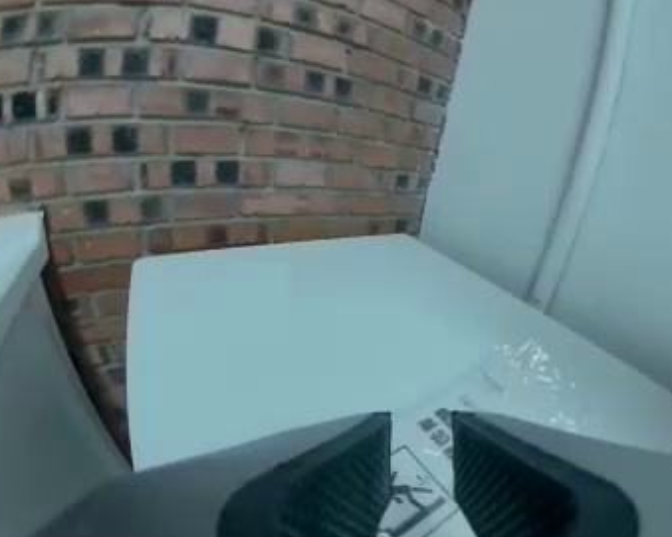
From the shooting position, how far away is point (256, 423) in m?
0.253

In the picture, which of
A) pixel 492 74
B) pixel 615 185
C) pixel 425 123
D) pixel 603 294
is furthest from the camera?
pixel 425 123

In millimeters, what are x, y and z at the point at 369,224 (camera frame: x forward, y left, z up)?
(749, -82, 110)

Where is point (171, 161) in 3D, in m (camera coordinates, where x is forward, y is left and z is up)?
(0.497, 0.287, 0.179)

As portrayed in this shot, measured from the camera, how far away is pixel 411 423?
0.259 meters

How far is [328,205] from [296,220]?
0.259 feet

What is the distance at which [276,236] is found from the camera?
2.144ft

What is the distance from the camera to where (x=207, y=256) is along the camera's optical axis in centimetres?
52.5

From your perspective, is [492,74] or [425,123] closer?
[492,74]

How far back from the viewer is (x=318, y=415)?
26.6 centimetres

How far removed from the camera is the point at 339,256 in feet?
1.931

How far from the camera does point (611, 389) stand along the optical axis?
11.07 inches

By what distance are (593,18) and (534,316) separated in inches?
23.27

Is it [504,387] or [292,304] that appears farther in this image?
[292,304]

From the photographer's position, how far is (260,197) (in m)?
0.599

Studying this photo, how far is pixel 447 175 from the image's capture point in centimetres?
71.4

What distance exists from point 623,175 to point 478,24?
512mm

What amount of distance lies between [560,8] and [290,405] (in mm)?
811

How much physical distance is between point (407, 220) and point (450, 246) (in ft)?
0.470

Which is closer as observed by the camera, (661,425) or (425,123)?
(661,425)

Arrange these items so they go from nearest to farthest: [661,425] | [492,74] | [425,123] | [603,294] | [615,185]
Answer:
[661,425] → [615,185] → [603,294] → [492,74] → [425,123]

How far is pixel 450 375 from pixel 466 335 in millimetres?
93

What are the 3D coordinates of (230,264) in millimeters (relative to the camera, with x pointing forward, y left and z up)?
(510, 175, 7)
